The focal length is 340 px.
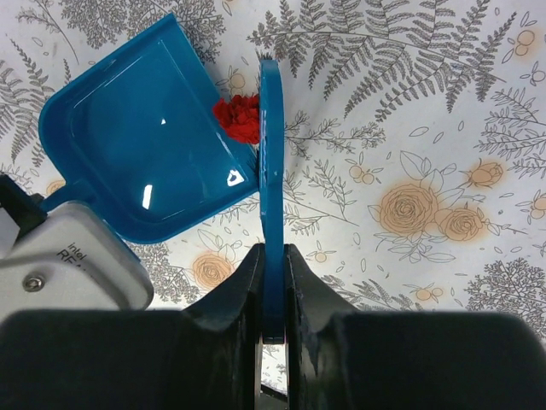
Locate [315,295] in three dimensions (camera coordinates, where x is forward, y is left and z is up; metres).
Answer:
(0.089, -0.010, -0.023)

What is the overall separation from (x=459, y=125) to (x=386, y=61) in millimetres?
64

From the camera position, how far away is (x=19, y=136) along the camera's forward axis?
0.919 ft

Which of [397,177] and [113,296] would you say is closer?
[113,296]

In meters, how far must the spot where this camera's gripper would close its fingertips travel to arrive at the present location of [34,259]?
0.087

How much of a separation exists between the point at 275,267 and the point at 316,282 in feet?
0.102

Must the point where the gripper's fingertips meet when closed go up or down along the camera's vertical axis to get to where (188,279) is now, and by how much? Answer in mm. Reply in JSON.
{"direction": "down", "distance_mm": 46}

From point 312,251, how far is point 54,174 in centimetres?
23.3

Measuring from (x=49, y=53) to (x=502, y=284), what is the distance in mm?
387

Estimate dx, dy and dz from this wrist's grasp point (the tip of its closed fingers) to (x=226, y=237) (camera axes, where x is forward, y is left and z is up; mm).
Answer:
(134, 40, -5)

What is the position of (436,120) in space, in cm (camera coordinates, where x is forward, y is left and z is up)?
(22.0, -10.6, 5.9)

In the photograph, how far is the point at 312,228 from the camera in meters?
0.266

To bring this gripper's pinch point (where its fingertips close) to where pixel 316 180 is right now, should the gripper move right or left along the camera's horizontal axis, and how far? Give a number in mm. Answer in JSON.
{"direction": "right", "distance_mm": 31}

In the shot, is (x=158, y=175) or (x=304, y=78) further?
(x=158, y=175)

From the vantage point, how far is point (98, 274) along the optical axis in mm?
100

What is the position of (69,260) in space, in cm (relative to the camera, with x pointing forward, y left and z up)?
(9.6, 6.0, -1.5)

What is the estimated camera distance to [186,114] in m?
0.234

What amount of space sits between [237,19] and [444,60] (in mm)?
134

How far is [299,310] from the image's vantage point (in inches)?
3.09

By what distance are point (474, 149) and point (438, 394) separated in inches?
9.22

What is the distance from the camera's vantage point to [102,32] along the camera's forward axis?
23.5 centimetres

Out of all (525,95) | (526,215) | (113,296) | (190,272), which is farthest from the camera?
(190,272)

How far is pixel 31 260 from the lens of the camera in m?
0.092

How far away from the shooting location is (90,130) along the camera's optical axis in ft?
0.753

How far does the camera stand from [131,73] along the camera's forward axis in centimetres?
22.1

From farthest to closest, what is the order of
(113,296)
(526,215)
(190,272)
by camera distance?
(190,272), (526,215), (113,296)

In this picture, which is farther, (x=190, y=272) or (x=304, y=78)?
(x=190, y=272)
